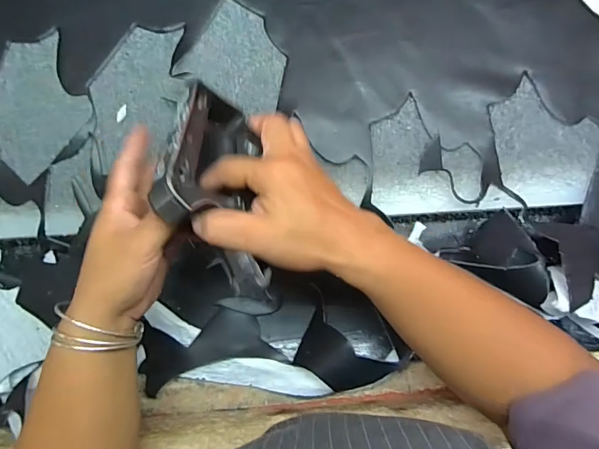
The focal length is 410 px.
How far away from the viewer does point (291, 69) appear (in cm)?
41.6

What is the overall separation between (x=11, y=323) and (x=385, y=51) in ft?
1.528

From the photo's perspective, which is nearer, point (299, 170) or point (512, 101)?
point (299, 170)

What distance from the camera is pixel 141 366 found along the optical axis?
0.413 meters

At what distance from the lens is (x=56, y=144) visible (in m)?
0.417

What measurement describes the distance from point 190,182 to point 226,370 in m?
0.209

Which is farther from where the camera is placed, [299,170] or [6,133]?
[6,133]

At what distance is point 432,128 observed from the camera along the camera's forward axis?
1.341 ft

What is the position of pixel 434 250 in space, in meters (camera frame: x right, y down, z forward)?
(0.139, 0.027, 0.428)

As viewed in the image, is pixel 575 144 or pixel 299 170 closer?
pixel 299 170

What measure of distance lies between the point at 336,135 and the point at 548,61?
221 millimetres

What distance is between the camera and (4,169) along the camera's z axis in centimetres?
41.7

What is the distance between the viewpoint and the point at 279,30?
1.371 ft

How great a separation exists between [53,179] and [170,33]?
188mm

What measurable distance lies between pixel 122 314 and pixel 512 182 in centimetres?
37.0

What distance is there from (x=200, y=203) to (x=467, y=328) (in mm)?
207

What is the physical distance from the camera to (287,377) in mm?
415

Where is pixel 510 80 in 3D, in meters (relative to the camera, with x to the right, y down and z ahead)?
(0.208, -0.142, 0.409)

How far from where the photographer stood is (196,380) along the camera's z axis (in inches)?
16.23

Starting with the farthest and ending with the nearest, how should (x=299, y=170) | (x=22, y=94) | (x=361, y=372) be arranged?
(x=22, y=94) → (x=361, y=372) → (x=299, y=170)

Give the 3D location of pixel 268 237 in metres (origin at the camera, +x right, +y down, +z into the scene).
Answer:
(-0.020, 0.008, 0.269)

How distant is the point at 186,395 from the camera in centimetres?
42.2

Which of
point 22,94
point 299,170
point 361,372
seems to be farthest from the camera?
point 22,94
